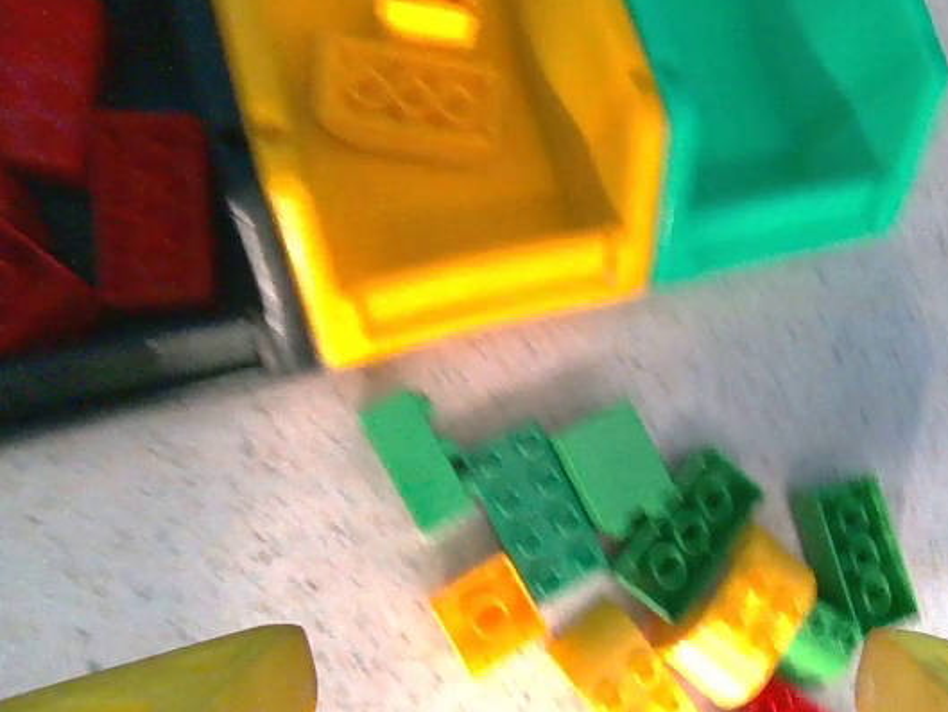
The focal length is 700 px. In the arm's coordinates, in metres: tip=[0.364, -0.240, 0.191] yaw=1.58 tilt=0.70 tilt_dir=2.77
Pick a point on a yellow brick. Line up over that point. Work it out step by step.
Yellow brick: pixel (488, 616)
Spot straight below the gripper: (451, 581)
Gap right in the image ≈ 0.013 m
Gap up in the image ≈ -0.012 m
Image right, in the arm's axes = (cos(yaw), sin(yaw)) = (cos(1.58), sin(1.58)) = (-0.009, 1.000)
Image up, in the arm's axes = (-sin(yaw), cos(yaw)) = (-1.000, -0.009)
Move = gap right * image right + gap up * image up = 0.013 * (-0.009, 1.000) + (-0.012) * (-1.000, -0.009) = (0.012, 0.013) m
Target = tip + move = (0.364, -0.240) + (0.012, 0.013) = (0.376, -0.227) m
Length of the move = sqrt(0.012^2 + 0.013^2) = 0.018 m
Lined up already (within 0.02 m)? 0.018 < 0.02, so yes
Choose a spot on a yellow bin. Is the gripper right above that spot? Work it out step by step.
Yellow bin: pixel (456, 185)
Spot straight below the gripper: (451, 581)
Gap right in the image ≈ -0.003 m
Gap up in the image ≈ 0.154 m
Image right, in the arm's axes = (cos(yaw), sin(yaw)) = (cos(1.58), sin(1.58)) = (-0.009, 1.000)
Image up, in the arm's axes = (-sin(yaw), cos(yaw)) = (-1.000, -0.009)
Move = gap right * image right + gap up * image up = -0.003 * (-0.009, 1.000) + 0.154 * (-1.000, -0.009) = (-0.154, -0.004) m
Target = tip + move = (0.364, -0.240) + (-0.154, -0.004) = (0.210, -0.244) m
Length of the move = sqrt((-0.154)^2 + (-0.004)^2) = 0.154 m
Lined up (within 0.02 m)? 0.154 >= 0.02, so no
